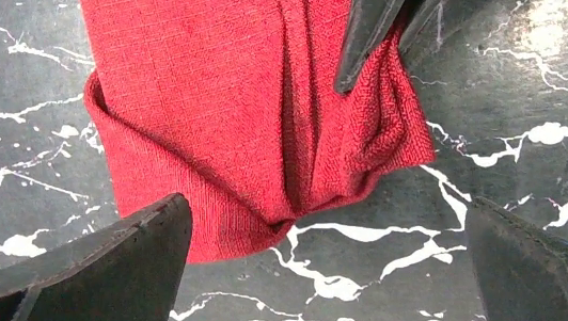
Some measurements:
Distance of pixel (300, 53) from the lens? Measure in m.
0.184 m
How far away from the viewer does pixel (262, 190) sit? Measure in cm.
18.7 cm
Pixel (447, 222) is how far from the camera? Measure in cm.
18.8 cm
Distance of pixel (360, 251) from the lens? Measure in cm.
20.1 cm
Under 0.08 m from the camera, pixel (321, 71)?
no
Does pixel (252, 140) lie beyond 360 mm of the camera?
no
